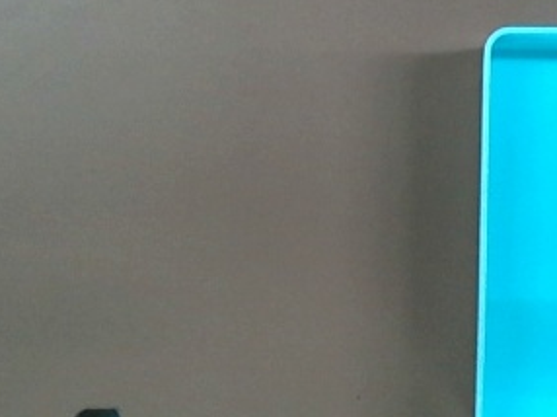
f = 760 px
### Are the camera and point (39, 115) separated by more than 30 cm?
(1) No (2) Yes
2

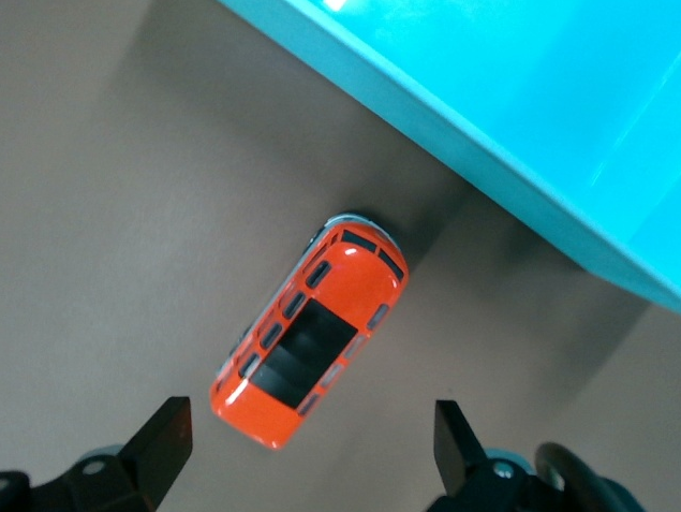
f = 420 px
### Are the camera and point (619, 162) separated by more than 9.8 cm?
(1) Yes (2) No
1

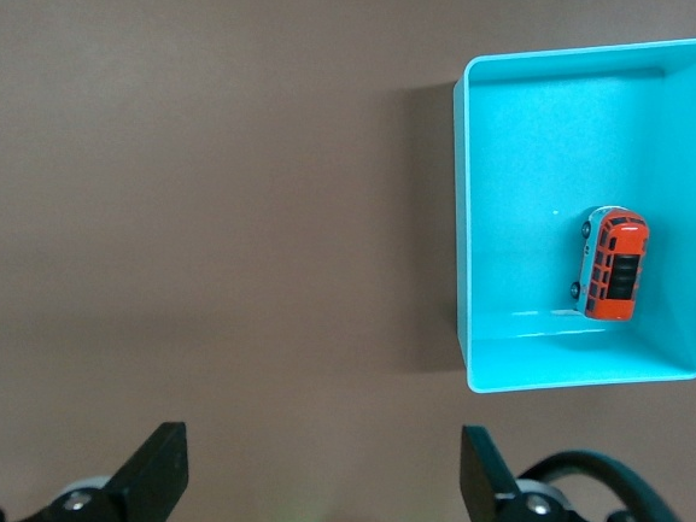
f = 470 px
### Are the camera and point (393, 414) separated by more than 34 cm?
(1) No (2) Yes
2

